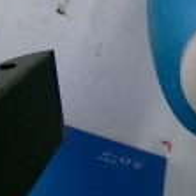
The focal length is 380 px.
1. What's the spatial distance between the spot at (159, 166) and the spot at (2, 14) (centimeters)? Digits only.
16.9
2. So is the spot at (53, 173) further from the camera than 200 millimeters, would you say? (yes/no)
yes
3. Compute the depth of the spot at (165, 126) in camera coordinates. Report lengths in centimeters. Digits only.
31.8
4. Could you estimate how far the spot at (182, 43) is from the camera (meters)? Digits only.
0.126
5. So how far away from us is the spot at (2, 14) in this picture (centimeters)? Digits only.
32.1
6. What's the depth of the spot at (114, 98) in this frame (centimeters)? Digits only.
32.1
